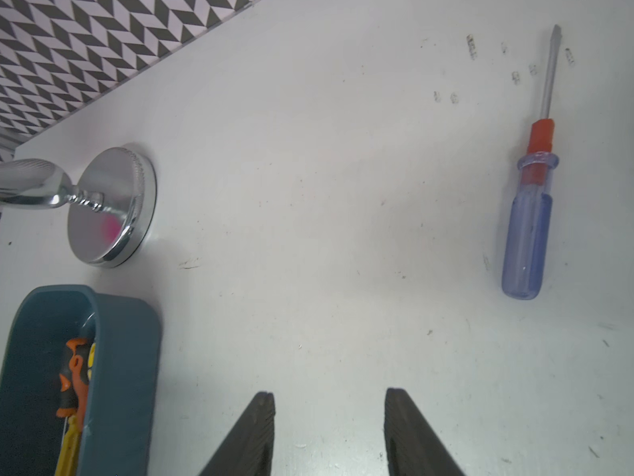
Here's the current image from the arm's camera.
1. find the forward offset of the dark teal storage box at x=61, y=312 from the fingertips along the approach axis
18.9 centimeters
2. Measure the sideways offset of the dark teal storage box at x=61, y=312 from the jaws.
Left 30.7 centimeters
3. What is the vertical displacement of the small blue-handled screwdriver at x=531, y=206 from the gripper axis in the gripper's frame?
Up 3.6 centimeters
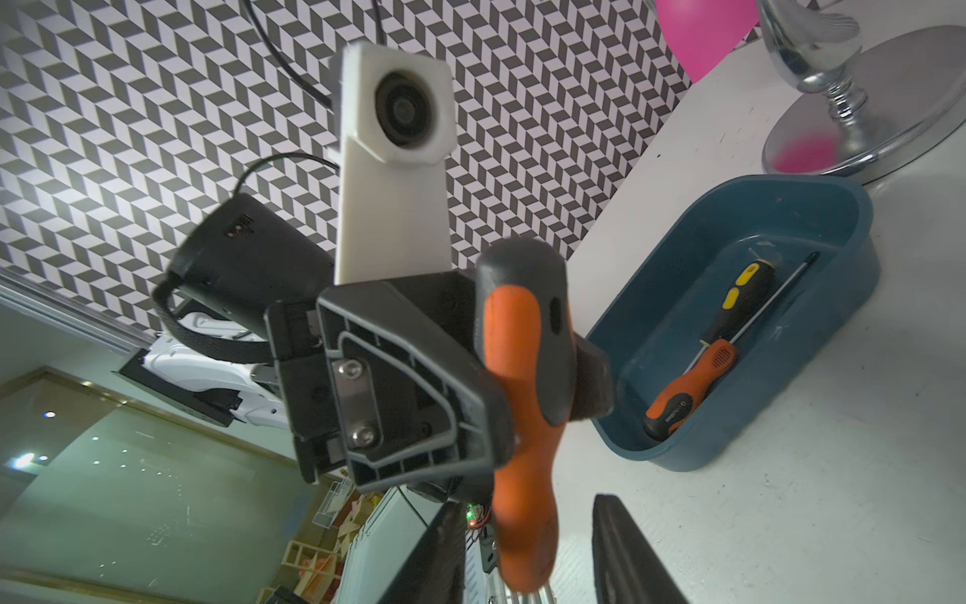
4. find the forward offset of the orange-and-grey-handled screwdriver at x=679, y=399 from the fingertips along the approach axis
16.3 centimeters
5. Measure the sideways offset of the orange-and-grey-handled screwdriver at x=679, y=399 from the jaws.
Right 13.8 centimeters
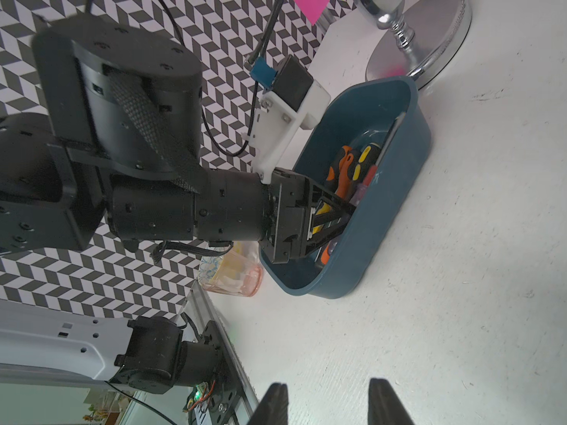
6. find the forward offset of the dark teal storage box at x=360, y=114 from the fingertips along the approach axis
32.4 centimeters
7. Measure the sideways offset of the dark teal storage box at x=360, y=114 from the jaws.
Right 6.1 centimeters
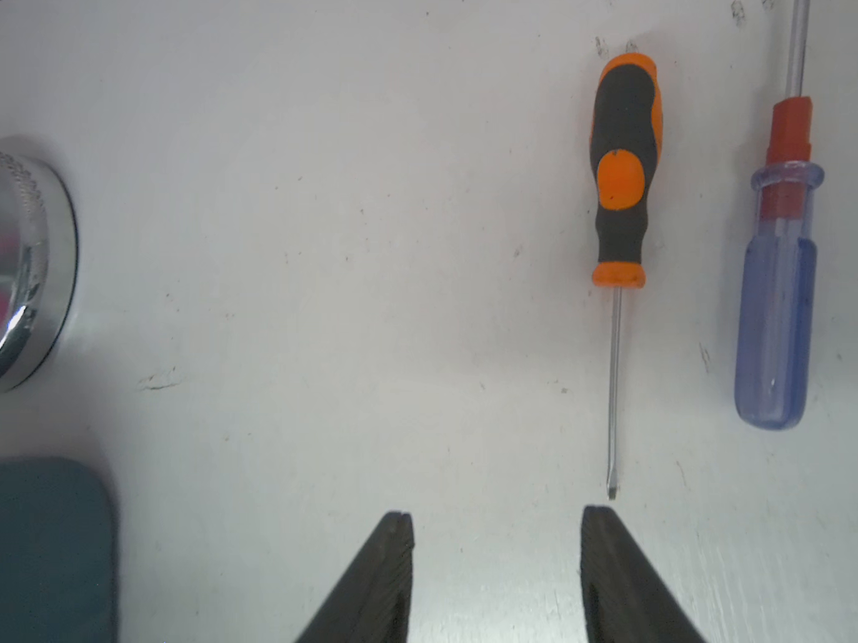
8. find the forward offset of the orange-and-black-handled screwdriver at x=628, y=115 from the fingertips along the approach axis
9.6 centimeters
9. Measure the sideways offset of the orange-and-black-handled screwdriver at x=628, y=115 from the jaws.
Right 5.1 centimeters
